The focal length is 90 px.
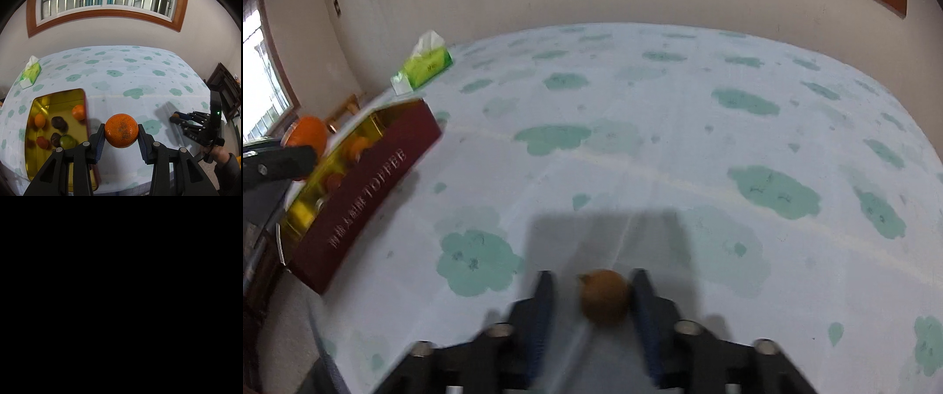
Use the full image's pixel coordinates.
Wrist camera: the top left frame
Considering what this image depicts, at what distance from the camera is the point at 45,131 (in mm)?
182

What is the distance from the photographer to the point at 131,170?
16.1 cm

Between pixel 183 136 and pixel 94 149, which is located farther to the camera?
pixel 183 136

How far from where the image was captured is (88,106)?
0.815 ft

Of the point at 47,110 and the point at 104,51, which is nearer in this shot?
the point at 47,110

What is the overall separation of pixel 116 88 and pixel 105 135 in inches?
8.53

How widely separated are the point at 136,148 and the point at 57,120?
7.98 inches

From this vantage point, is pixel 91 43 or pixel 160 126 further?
pixel 91 43

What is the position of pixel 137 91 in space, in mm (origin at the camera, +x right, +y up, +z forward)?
(53, 34, 299)

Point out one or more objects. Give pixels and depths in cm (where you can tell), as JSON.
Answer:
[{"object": "green tissue box", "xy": [30, 72]}, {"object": "gold-lined red tin", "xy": [85, 105], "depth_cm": 19.4}, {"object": "pale blue cloth", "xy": [135, 75], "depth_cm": 35.2}, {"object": "dark wooden cabinet", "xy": [225, 90]}]

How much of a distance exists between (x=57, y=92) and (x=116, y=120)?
200 mm

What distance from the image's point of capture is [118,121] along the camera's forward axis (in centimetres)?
10.0

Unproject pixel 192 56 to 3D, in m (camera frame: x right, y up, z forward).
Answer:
(0.958, 0.608, 0.852)

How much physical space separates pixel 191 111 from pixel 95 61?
463 millimetres

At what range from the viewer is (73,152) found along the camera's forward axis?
65 mm

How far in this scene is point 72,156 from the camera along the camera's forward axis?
0.06 metres

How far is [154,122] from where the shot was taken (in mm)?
237

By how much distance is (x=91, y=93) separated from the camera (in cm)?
27.7
